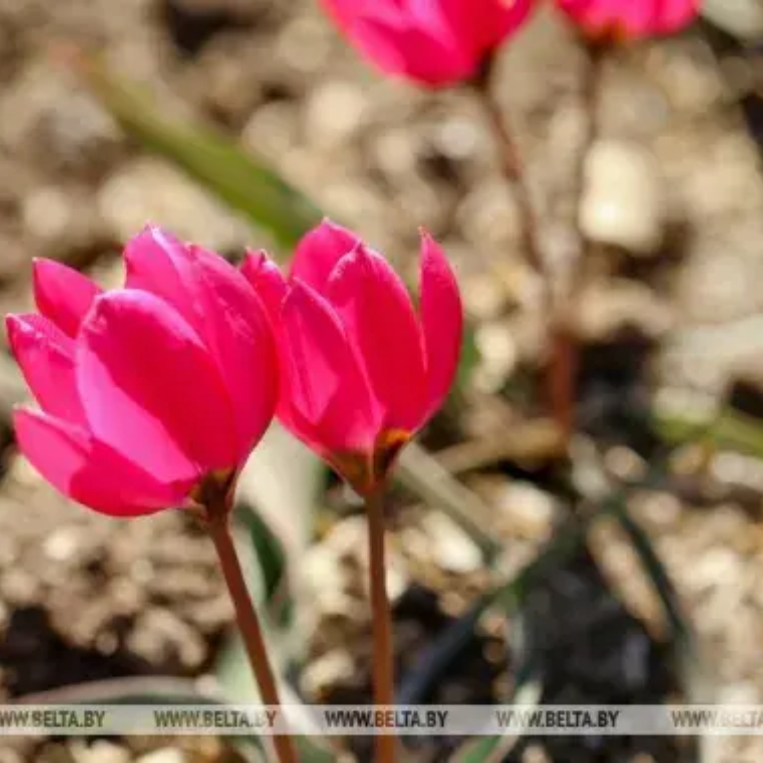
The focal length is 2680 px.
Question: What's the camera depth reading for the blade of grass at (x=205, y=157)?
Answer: ~18.2 inches

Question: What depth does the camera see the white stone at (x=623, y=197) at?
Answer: ~19.6 inches

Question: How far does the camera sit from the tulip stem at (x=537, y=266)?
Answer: ~17.5 inches

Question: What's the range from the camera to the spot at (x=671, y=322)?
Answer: ~19.0 inches

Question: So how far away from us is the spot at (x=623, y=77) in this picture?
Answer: ~20.7 inches

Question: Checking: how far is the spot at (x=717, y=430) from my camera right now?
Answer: ~17.2 inches

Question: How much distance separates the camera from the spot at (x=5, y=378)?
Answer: ~17.7 inches

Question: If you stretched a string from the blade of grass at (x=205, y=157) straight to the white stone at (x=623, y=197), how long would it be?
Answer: ~3.3 inches

